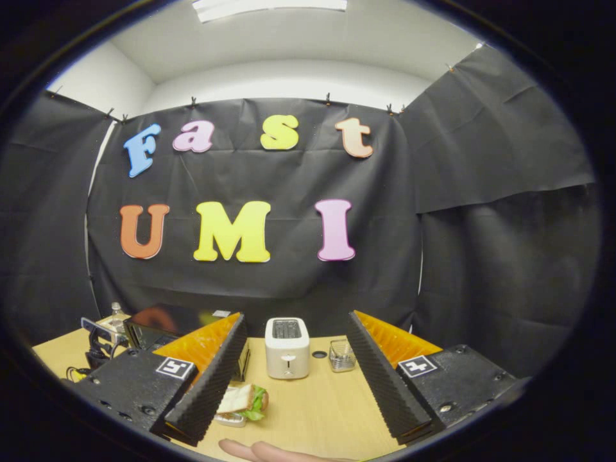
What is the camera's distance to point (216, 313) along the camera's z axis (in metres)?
0.59

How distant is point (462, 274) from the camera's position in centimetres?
66.5

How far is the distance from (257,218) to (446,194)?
0.88 metres

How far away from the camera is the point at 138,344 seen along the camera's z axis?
0.37m

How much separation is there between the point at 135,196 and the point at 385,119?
1.52 meters

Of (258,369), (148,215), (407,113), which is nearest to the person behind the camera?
(258,369)

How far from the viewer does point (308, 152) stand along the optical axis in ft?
3.24

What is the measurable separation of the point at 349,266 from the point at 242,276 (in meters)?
0.49

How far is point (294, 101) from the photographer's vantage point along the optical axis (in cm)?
99.1

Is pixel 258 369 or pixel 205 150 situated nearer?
pixel 258 369

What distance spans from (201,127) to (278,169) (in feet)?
1.74

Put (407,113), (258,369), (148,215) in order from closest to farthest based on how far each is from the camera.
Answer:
(258,369), (148,215), (407,113)

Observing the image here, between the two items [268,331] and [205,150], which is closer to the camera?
[268,331]

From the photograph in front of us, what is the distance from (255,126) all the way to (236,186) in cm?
40.4

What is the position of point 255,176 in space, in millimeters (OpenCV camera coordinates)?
(-249, -300, 943)

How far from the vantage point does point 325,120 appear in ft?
3.32

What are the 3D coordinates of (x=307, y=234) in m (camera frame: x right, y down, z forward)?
(-0.004, 0.018, 0.940)

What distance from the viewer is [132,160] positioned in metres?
0.78

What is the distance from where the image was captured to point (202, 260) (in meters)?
0.86

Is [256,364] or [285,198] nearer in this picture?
[256,364]

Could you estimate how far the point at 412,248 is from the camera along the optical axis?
0.98 meters

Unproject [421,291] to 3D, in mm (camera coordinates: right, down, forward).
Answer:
(602, 352, 932)

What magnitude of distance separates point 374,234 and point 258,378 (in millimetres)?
851
